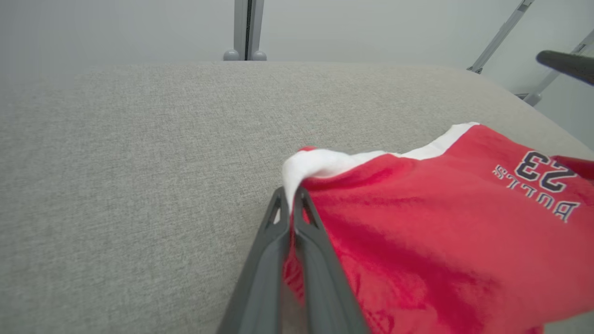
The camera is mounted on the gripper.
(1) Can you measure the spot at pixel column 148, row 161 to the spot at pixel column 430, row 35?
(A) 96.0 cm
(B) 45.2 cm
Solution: A
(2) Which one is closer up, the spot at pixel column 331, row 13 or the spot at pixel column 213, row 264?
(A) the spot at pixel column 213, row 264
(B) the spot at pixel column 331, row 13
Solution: A
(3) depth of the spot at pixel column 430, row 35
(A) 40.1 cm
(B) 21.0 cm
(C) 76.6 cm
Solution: C
